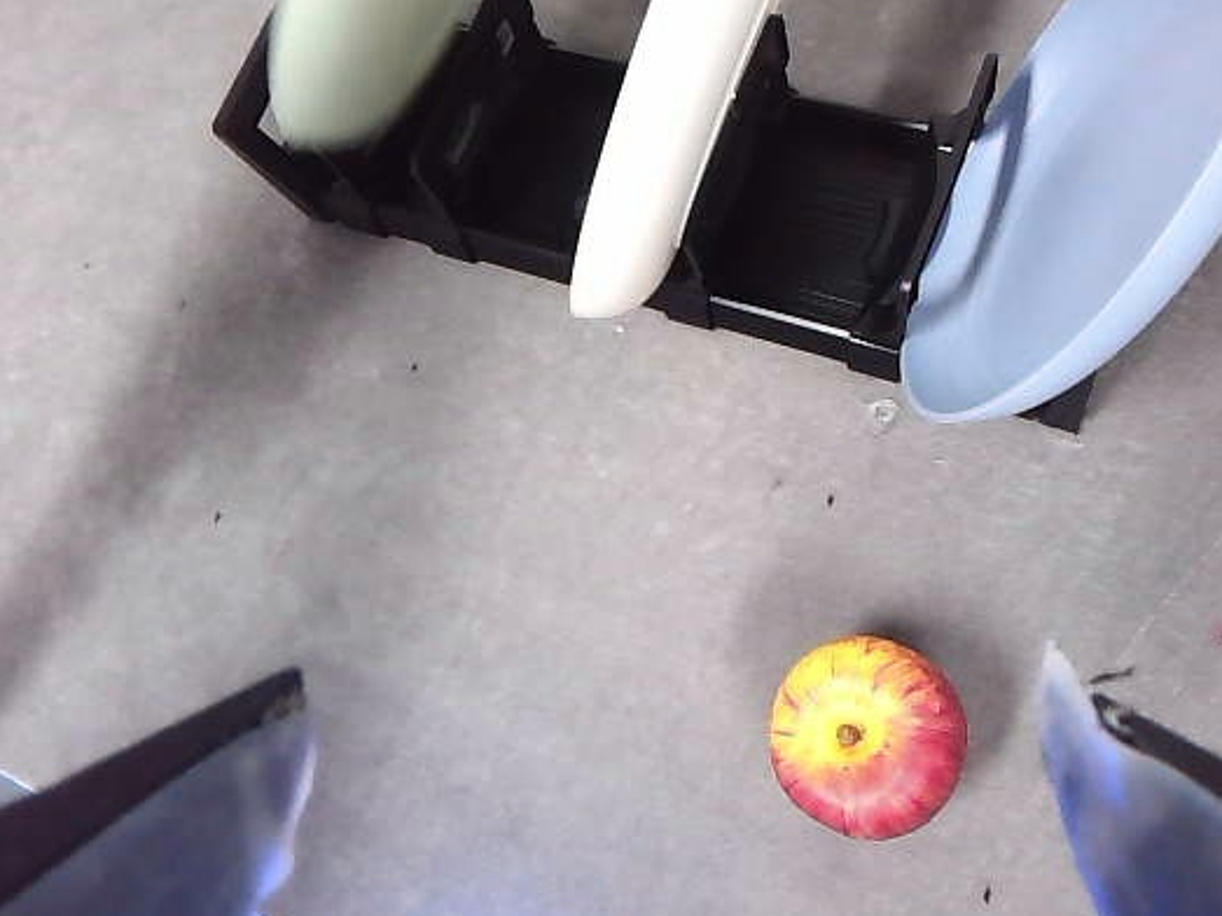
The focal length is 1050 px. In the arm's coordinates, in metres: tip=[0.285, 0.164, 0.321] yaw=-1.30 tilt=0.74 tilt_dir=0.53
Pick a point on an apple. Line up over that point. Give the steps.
Apple: pixel (868, 734)
Spot straight below the gripper: (849, 815)
Gap right in the image: about 0.012 m
Gap up in the image: about 0.024 m
Image right, in the arm's axes = (cos(yaw), sin(yaw)) = (cos(-1.30), sin(-1.30)) = (0.267, -0.964)
Image up, in the arm's axes = (-sin(yaw), cos(yaw)) = (0.964, 0.267)
Move = gap right * image right + gap up * image up = 0.012 * (0.267, -0.964) + 0.024 * (0.964, 0.267) = (0.026, -0.005) m
New position = tip + move = (0.285, 0.164) + (0.026, -0.005) = (0.311, 0.159) m
Distance to move = sqrt(0.026^2 + (-0.005)^2) = 0.026 m
Lined up before moving (within 0.02 m)? 0.026 >= 0.02, so no
